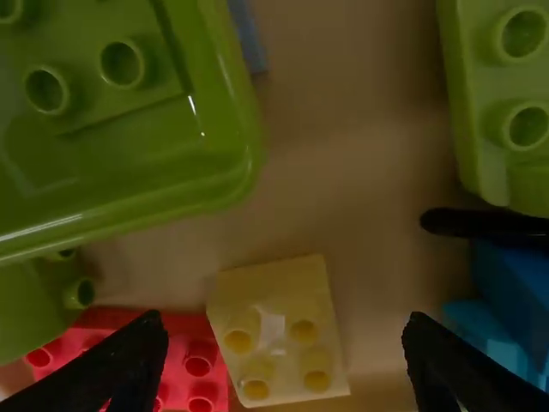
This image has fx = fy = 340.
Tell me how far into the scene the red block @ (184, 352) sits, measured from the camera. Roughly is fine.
0.10 m
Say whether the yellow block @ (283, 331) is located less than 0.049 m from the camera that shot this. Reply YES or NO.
NO
